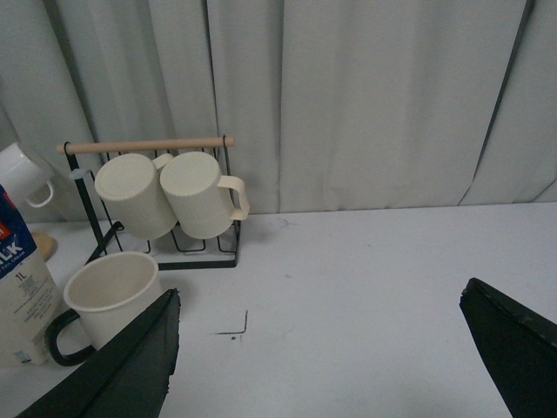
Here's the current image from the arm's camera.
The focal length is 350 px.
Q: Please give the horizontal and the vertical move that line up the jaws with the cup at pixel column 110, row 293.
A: left by 0.211 m; down by 0.220 m
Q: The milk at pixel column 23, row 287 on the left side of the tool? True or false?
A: true
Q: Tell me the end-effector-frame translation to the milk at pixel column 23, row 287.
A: left by 0.275 m; down by 0.177 m; forward by 0.194 m
